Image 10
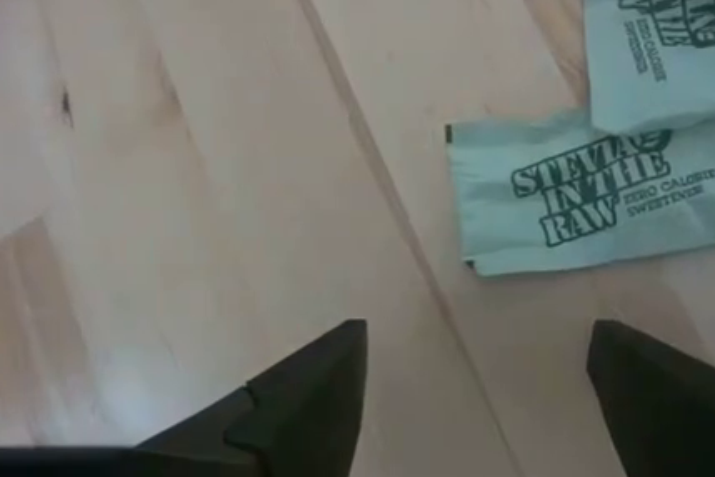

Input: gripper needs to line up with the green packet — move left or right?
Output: right
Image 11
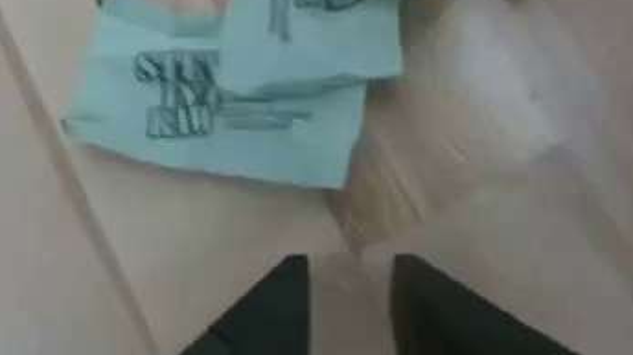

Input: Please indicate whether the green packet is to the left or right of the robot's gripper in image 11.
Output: left
